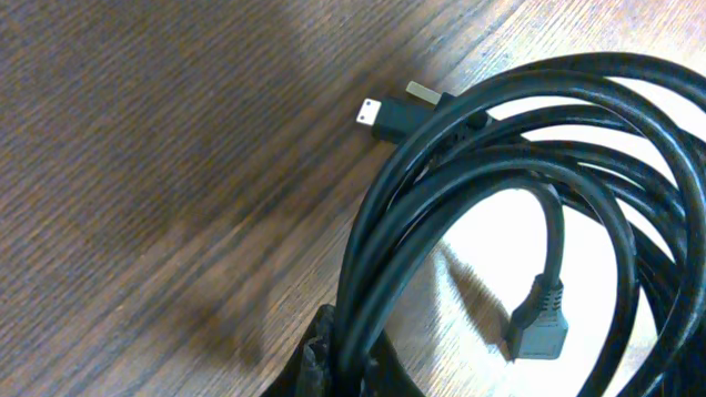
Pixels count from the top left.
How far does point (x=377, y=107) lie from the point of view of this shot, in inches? 5.3 inches.
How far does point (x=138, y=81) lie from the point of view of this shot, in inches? 4.2 inches.
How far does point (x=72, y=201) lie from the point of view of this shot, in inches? 4.0 inches.
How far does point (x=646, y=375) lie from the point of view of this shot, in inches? 3.9 inches.
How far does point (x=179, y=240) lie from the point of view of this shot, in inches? 4.4 inches.
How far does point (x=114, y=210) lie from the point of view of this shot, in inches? 4.2 inches.
